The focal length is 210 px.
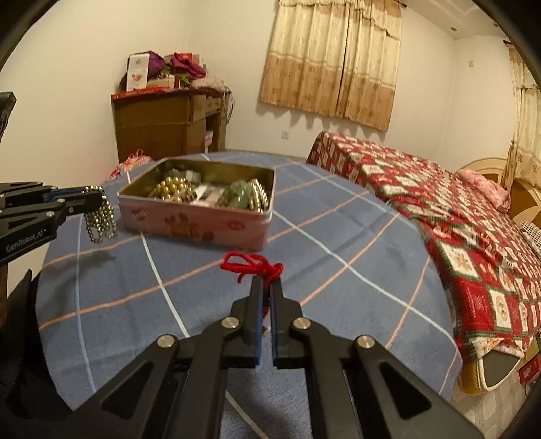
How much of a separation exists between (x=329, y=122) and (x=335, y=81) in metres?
0.503

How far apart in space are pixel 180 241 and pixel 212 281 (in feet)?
0.238

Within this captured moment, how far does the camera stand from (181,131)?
1077 millimetres

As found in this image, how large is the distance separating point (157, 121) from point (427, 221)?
1.385 meters

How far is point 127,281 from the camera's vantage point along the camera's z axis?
17.0 cm

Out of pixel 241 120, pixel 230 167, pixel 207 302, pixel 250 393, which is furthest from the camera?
pixel 241 120

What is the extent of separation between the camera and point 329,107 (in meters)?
1.871

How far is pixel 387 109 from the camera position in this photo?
5.829ft

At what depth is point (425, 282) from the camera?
0.200m

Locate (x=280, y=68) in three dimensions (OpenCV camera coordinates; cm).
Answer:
(17.0, -167.5, 165.2)

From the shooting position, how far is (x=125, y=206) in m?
0.216

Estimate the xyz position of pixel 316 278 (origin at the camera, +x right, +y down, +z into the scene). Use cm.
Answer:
(5.5, 5.1, 20.8)

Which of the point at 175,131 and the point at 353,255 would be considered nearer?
the point at 353,255

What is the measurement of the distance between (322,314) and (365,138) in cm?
253.4

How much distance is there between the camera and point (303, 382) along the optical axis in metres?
0.117

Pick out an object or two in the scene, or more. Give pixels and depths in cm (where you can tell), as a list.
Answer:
- gold bead chain (100,221)
- red patchwork quilt (456,209)
- pink open tin (203,226): 22.3 cm
- green bangle (238,192)
- blue cloth (338,270): 22.1 cm
- red cord (252,265)

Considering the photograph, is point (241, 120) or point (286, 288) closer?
point (286, 288)

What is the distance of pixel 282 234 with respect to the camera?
0.870 feet
